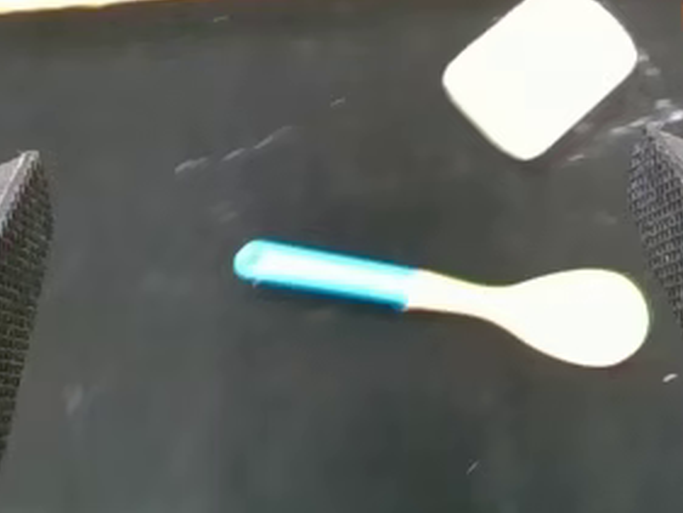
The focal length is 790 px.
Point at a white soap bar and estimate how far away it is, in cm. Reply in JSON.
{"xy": [531, 76], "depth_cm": 38.2}
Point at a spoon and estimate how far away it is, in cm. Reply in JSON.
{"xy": [574, 309], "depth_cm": 34.7}
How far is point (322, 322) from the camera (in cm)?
34.4
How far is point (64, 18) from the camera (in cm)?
39.4
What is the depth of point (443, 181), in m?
0.374
